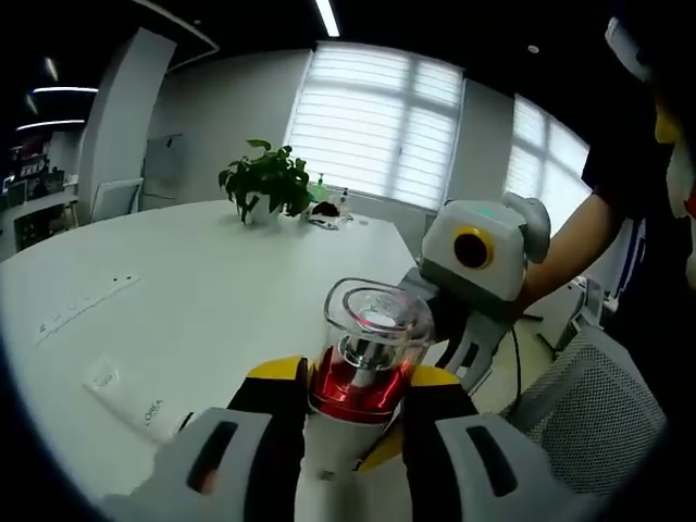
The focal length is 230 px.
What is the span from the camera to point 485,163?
207.3cm

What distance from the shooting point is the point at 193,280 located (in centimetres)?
35.6

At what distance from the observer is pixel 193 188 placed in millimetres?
2294

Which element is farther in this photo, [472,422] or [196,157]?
[196,157]

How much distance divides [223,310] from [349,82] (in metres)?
2.63

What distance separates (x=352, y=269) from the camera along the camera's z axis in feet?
2.00

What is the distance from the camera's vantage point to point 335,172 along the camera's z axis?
228.2 centimetres

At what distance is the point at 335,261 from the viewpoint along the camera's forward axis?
2.080ft

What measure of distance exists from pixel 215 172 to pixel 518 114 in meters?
3.75

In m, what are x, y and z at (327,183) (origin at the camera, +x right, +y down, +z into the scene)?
(-0.266, -0.811, 2.316)

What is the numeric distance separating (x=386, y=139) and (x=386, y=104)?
0.42 meters

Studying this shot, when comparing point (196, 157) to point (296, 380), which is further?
point (196, 157)

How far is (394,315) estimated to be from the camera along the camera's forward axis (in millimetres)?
82

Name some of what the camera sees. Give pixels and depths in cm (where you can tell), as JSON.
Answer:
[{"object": "white tube", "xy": [137, 406]}, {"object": "mesh chair", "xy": [594, 408]}, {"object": "potted plant", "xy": [266, 181], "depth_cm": 72.6}, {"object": "white bottle", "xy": [369, 364], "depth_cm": 7.5}, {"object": "round white table", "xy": [196, 272], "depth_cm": 38.6}]

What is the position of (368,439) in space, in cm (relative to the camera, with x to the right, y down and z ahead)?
(0.7, 8.1, 8.0)

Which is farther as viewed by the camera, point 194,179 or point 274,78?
point 194,179

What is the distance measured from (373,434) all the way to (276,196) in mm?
811

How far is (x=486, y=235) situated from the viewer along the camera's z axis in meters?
0.11
